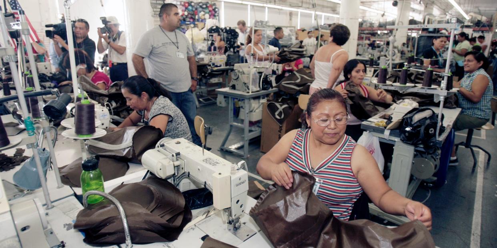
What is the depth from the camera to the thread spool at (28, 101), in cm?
175.5
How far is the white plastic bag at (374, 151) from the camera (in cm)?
259.6
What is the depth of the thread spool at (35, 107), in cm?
170.5
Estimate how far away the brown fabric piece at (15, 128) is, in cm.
230.3
